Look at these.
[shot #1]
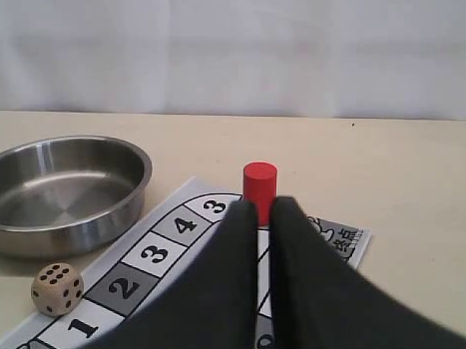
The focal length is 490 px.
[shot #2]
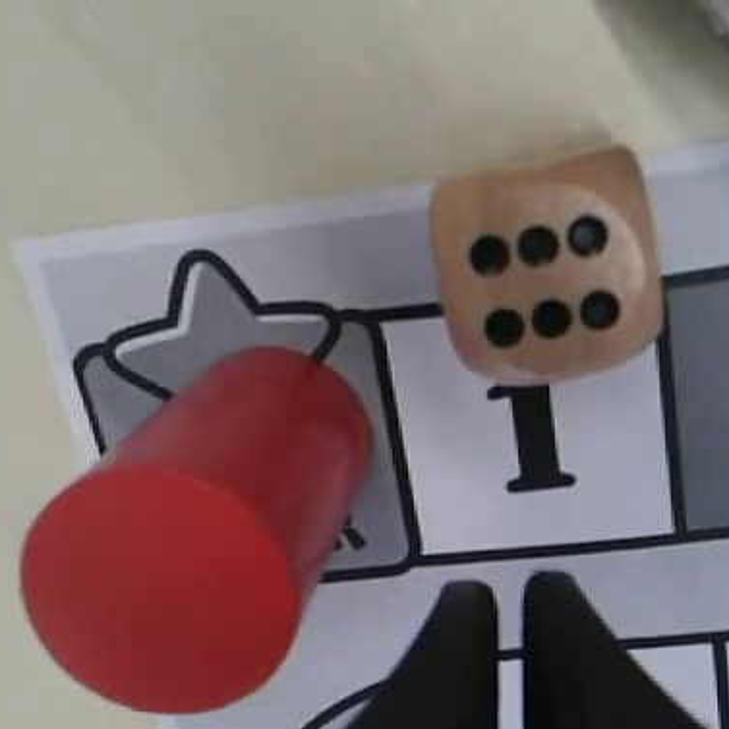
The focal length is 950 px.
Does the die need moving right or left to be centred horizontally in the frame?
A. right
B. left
B
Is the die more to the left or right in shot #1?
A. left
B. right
A
